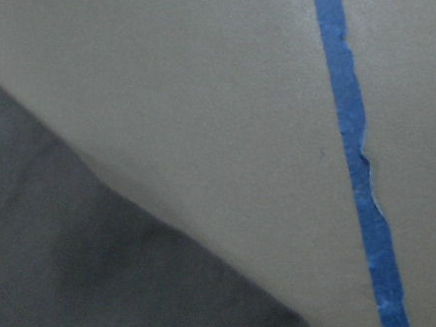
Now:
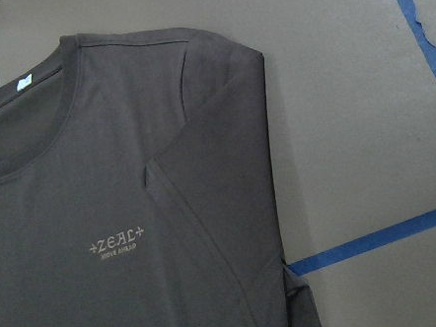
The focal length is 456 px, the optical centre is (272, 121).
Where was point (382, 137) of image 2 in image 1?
out of view
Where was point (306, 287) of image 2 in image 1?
out of view
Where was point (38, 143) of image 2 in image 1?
out of view
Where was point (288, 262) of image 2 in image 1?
out of view
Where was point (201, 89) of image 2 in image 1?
out of view
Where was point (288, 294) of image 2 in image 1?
out of view
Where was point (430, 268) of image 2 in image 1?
out of view
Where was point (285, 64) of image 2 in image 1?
[86, 158]
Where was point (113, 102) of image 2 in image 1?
out of view
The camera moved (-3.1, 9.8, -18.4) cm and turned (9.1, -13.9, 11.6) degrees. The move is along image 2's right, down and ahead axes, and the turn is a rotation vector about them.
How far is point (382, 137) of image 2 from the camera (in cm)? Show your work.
Match in image 1: out of view, so can't triangulate
Depth by eye ≈ 32.4 cm
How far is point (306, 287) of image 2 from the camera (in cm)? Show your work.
Match in image 1: out of view, so can't triangulate
Depth by eye ≈ 31.5 cm
